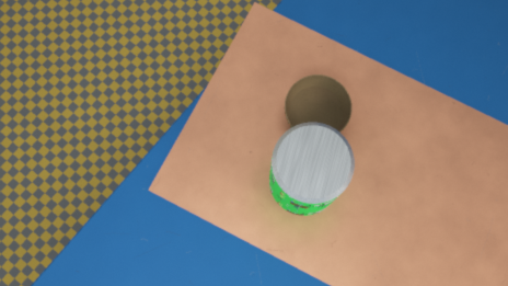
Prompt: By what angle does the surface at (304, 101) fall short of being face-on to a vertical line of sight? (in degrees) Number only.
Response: 0

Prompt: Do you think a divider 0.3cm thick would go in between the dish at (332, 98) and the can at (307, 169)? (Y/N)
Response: Y.

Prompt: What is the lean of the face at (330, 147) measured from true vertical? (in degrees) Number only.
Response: 90

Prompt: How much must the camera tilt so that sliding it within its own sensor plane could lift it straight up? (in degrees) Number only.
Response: 77

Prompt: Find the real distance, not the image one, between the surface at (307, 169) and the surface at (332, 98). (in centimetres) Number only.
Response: 15.0

